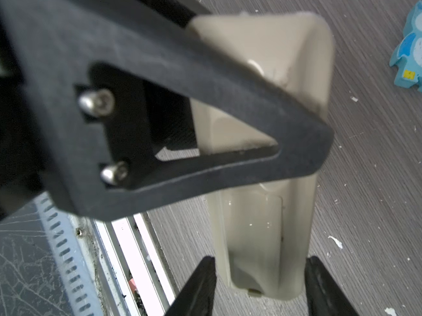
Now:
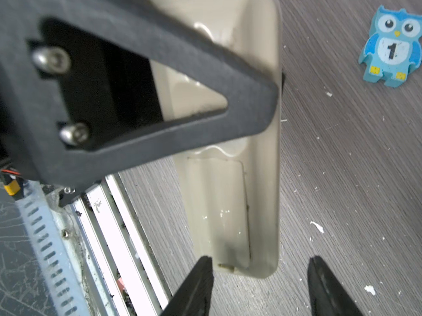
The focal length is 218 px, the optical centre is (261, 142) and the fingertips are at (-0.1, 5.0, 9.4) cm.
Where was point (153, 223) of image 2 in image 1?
[164, 227]
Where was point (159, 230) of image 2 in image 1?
[171, 234]
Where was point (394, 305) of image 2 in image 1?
out of view
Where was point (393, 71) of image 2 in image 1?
out of view
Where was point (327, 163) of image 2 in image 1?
[349, 175]
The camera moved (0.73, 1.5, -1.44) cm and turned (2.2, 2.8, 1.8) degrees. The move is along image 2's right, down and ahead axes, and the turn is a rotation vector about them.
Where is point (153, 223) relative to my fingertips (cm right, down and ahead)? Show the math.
Match in image 1: (164, 227)
Lens distortion: small
Without the rotation = (164, 227) rotated by (-2.2, -2.8, -1.8) degrees = (152, 242)
Disparity in y = 242 - 223 = 19 px
Pixels from centre = 242 - 142 = 100 px
Depth = (focal length × move down - pixels from centre × move ahead) / disparity = (218 × 1.5 - 100 × (-1.44)) / 19 = (327 - (-144)) / 19 = 471 / 19 = 24.8 cm
Right of the camera ≈ -12.3 cm
Down from the camera ≈ 8.6 cm
Offset = (right, down, depth) - fingertips = (-12.3, 8.6, 24.8) - (-0.1, 5.0, 9.4) = (-12.2, 3.6, 15.4) cm
Between the fingers? no
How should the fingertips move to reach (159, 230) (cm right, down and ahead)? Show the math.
Match in image 1: (171, 234)
Lens distortion: small
Without the rotation = (171, 234) rotated by (-2.2, -2.8, -1.8) degrees = (160, 249)
Disparity in y = 249 - 230 = 19 px
Pixels from centre = 249 - 142 = 107 px
Depth = (focal length × move down - pixels from centre × move ahead) / disparity = (218 × 1.5 - 107 × (-1.44)) / 19 = (327 - (-154.08)) / 19 = 481.08 / 19 = 25.3 cm
Right of the camera ≈ -11.8 cm
Down from the camera ≈ 9.6 cm
Offset = (right, down, depth) - fingertips = (-11.8, 9.6, 25.3) - (-0.1, 5.0, 9.4) = (-11.7, 4.6, 15.9) cm
Between the fingers? no
